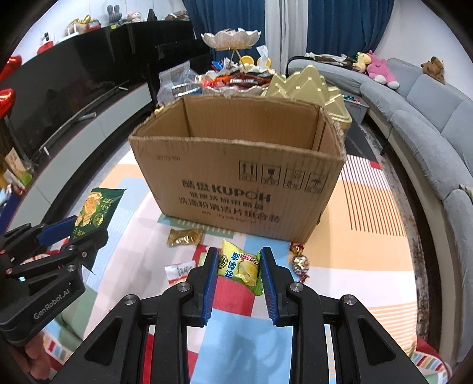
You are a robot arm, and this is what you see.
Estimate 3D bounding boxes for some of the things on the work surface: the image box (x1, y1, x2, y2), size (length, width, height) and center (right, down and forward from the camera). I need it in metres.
cardboard box: [129, 96, 346, 243]; [0.232, 0.155, 0.151]; [0.003, -0.045, 0.252] m
red silver wrapped candy: [291, 254, 310, 276]; [0.025, 0.021, 0.018]; [0.082, 0.095, 0.211] m

